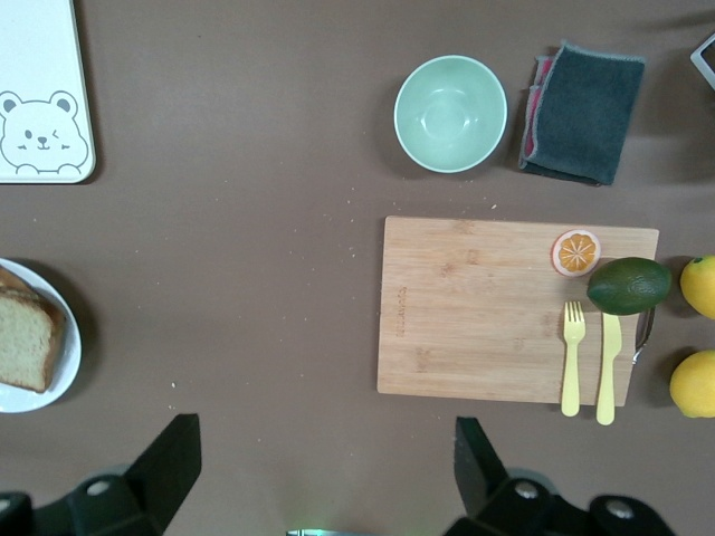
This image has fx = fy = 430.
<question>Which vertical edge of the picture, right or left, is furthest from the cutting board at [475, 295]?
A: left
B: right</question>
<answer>A: left</answer>
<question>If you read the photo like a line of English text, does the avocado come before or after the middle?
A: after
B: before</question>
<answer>A: after</answer>
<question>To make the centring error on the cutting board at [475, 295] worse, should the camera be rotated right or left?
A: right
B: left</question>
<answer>B: left</answer>
